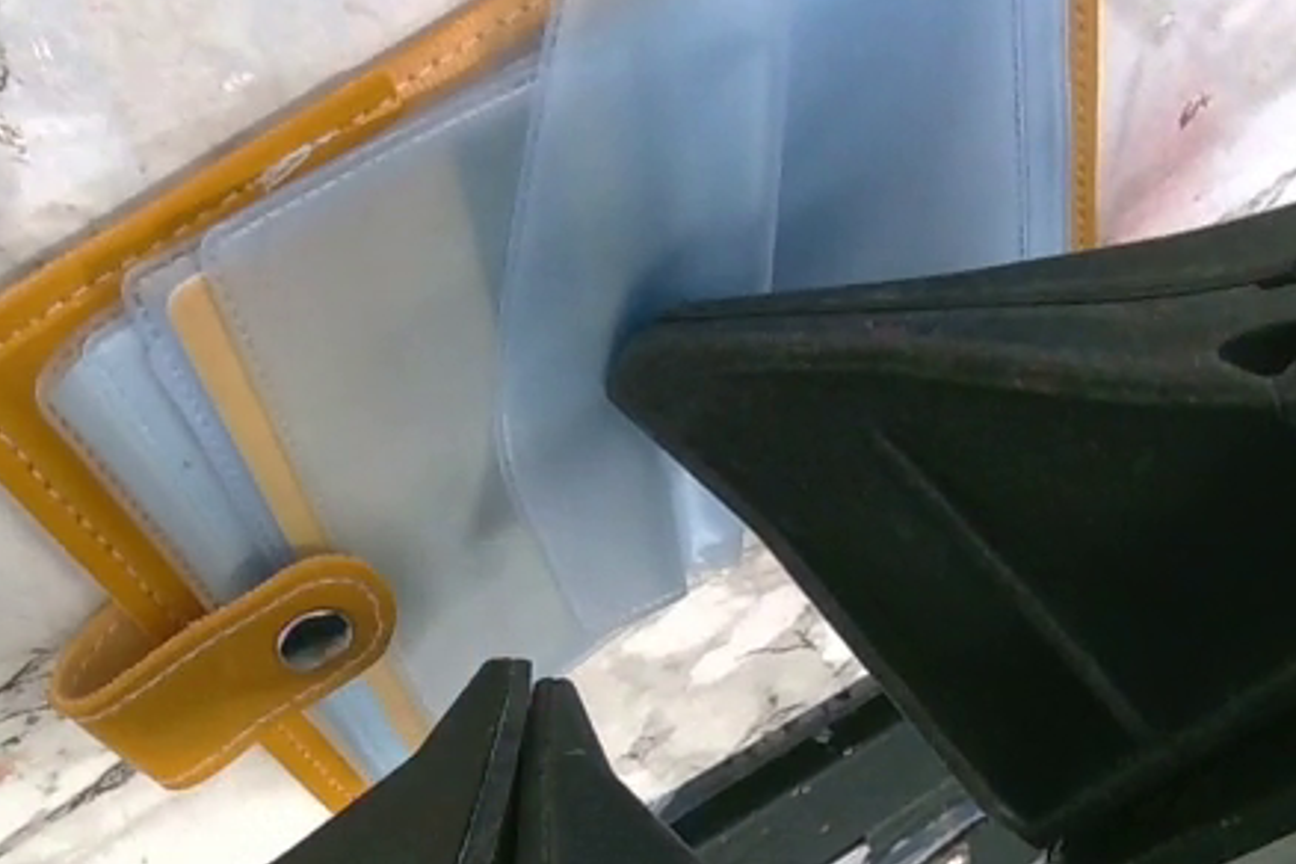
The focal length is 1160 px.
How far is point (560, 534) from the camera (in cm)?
17.4
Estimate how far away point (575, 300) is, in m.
0.150
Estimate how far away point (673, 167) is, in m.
0.143
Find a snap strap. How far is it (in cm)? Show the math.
Position in the image: (223, 673)
Edge pixels: (91, 731), (367, 565)
Size in the image = sqrt((367 - 91)^2 + (731 - 565)^2) = 322 px
Physical size: about 3.8 cm
Distance = focal length * physical size / size in the image = 1160 * 3.8 / 322 = 13.7 cm
